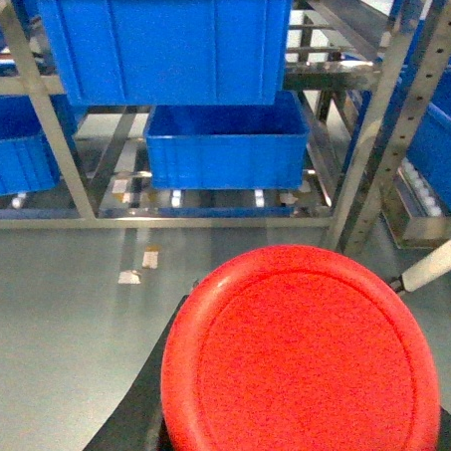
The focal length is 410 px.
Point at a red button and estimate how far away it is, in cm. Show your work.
Position in the image: (300, 355)
Edge pixels: (165, 347), (428, 347)
Size in pixels = 428 - 165 = 263 px
True size ≈ 4.1 cm
Distance = focal length × true size / size in pixels = 410 × 4.1 / 263 = 6.4 cm
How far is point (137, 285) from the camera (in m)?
1.24
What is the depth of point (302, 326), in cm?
6.4
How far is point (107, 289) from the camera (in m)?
1.23
